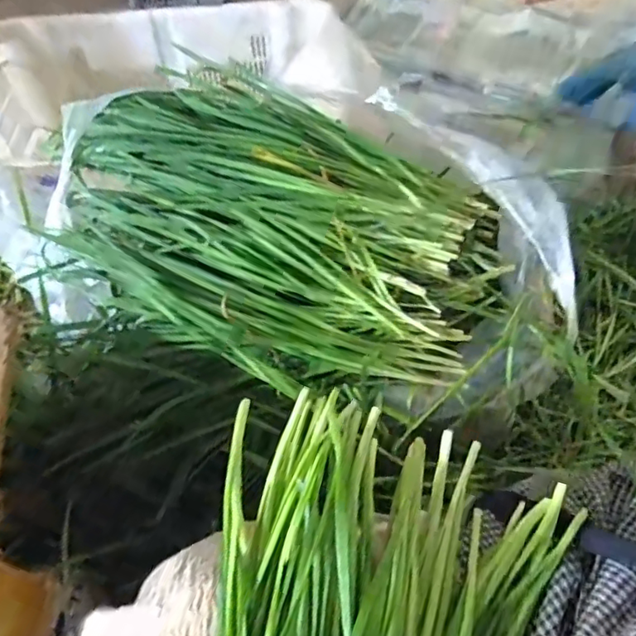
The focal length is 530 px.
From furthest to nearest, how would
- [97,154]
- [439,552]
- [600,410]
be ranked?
[600,410] → [97,154] → [439,552]

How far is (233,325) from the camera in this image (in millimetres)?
548

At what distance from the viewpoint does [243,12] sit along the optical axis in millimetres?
1029

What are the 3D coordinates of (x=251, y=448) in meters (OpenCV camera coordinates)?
(-0.068, 0.133, 0.540)

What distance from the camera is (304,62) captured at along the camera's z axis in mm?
761

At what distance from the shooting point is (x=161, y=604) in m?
0.31

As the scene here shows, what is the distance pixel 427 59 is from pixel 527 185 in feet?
3.63

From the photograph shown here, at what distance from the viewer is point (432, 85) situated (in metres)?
1.44

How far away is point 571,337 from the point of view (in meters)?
0.62

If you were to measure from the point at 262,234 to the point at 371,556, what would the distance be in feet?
1.14

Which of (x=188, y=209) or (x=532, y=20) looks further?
(x=532, y=20)

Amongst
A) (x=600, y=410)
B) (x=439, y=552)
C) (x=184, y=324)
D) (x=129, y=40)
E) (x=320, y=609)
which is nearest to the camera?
(x=320, y=609)

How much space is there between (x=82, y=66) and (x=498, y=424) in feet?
3.52

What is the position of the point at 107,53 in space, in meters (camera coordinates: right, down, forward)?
(-0.409, -0.514, 1.030)

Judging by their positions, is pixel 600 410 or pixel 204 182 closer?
pixel 204 182

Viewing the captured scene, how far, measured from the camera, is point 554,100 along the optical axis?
4.466ft

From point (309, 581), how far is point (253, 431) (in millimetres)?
250

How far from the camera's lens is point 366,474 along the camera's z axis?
367mm

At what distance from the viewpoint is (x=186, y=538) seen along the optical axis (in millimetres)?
596

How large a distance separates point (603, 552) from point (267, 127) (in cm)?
56.0

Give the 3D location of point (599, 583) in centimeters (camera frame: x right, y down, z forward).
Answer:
(17.5, 16.5, 33.0)

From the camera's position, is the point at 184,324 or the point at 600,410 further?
the point at 600,410

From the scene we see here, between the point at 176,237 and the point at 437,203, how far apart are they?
30.6 centimetres
